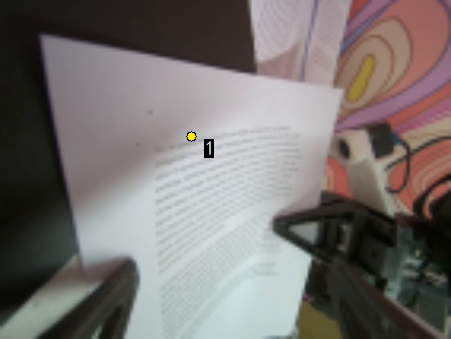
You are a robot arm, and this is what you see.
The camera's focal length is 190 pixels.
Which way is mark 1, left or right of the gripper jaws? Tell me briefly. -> Easy: left.
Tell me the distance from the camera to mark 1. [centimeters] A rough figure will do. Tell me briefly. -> Roughly 11 centimetres from the viewpoint.
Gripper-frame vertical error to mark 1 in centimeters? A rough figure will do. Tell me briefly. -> Approximately 5 centimetres up.
